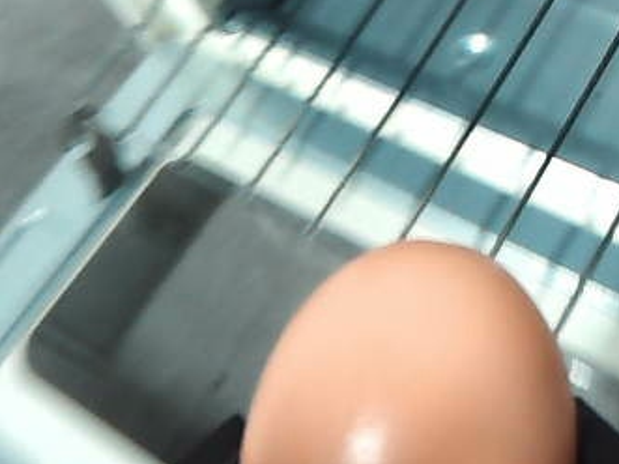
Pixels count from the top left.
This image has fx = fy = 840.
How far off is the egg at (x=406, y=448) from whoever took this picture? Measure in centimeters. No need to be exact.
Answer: 9 cm.
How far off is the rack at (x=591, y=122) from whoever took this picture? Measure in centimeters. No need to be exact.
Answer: 27 cm.
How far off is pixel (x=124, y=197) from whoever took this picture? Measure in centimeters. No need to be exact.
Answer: 34 cm.
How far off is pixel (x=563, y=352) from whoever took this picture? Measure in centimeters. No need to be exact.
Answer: 26 cm.
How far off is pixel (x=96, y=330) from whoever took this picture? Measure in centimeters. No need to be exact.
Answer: 32 cm.
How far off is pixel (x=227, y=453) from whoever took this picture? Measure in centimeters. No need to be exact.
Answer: 11 cm.
